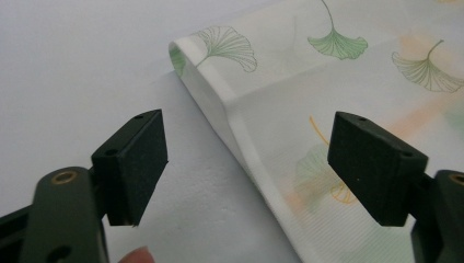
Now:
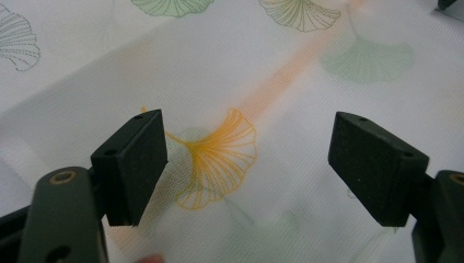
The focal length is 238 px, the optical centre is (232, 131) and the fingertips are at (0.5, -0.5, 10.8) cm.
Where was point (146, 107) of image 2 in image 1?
[312, 116]
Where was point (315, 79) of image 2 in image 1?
[439, 129]
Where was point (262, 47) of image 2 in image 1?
[394, 94]
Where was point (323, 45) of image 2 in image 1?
[447, 105]
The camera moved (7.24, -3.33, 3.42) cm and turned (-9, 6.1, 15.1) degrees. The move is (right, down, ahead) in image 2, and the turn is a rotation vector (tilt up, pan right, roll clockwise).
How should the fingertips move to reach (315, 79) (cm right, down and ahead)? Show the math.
Match in image 1: (439, 129)
Lens distortion: small
With the camera's turn undone = (439, 129) rotated by (9, -6.1, -15.1) degrees = (392, 45)
Parallax in x = 392 − 315 = 77 px
Pixels from centre = 392 − 232 = 160 px
Depth = (focal length × move right − pixels from centre × move ahead) ÷ parallax = (238 × 7.24 − 160 × 3.42) ÷ 77 = (1723.12 − 547.2) ÷ 77 = 1175.92 ÷ 77 = 15.3 cm
Right of the camera = (x − centre x) × depth ÷ focal length = (315 − 232) × 15.3 ÷ 238 = 5.3 cm
Down from the camera = (y − centre y) × depth ÷ focal length = (79 − 131) × 15.3 ÷ 238 = -3.3 cm
Offset = (right, down, depth) − fingertips = (5.3, -3.3, 15.3) − (0.5, -0.5, 10.8) = (4.8, -2.8, 4.5) cm
Would closing now pinch that exact spot? no
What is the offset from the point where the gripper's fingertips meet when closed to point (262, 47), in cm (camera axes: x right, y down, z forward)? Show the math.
Match in image 1: (394, 94)
Lens distortion: small
With the camera's turn undone = (394, 94) rotated by (9, -6.1, -15.1) degrees = (347, 20)
Parallax in x = 347 − 262 = 85 px
Pixels from centre = 347 − 232 = 115 px
Depth = (focal length × move right − pixels from centre × move ahead) ÷ parallax = (238 × 7.24 − 115 × 3.42) ÷ 85 = (1723.12 − 393.3) ÷ 85 = 1329.82 ÷ 85 = 15.6 cm
Right of the camera = (x − centre x) × depth ÷ focal length = (262 − 232) × 15.6 ÷ 238 = 2.0 cm
Down from the camera = (y − centre y) × depth ÷ focal length = (47 − 131) × 15.6 ÷ 238 = -5.5 cm
Offset = (right, down, depth) − fingertips = (2.0, -5.5, 15.6) − (0.5, -0.5, 10.8) = (1.5, -5.0, 4.8) cm
Would closing now pinch that exact spot? no
